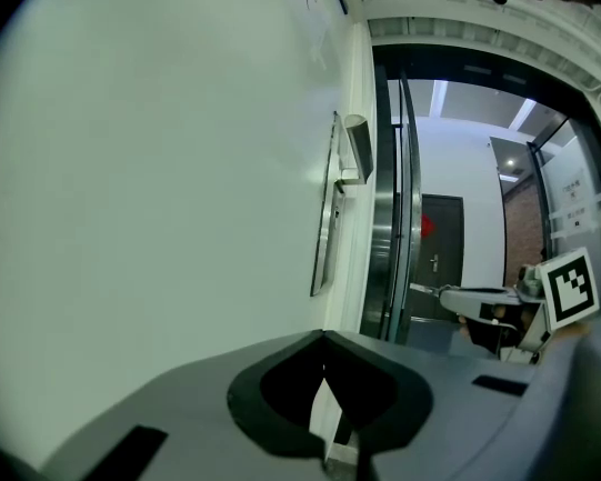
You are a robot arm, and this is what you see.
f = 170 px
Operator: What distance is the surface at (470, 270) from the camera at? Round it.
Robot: About 1.99m.
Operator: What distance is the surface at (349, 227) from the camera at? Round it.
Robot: About 0.31m.
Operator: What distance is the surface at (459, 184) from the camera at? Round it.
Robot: About 2.22m.
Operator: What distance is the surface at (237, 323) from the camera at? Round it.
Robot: About 0.13m.
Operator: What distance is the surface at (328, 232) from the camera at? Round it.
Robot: About 0.25m.
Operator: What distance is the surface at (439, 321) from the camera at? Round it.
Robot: About 2.09m.
